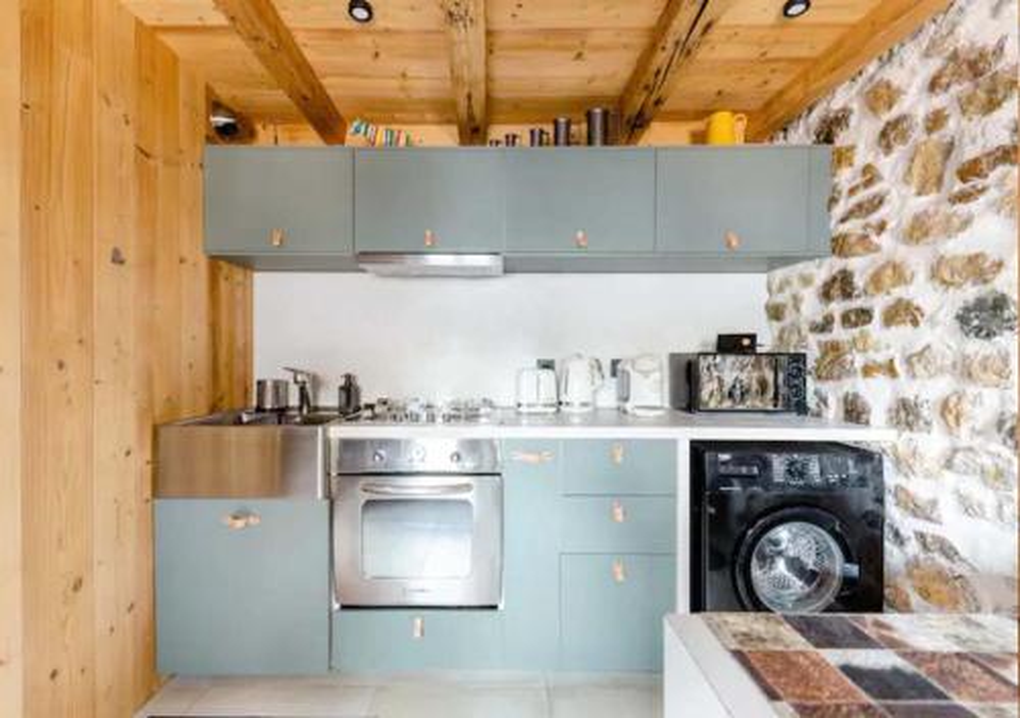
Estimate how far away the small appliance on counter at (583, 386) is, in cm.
236.9
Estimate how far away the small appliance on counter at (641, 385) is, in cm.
232.7
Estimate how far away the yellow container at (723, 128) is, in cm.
225.4
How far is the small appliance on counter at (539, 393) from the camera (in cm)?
235.0
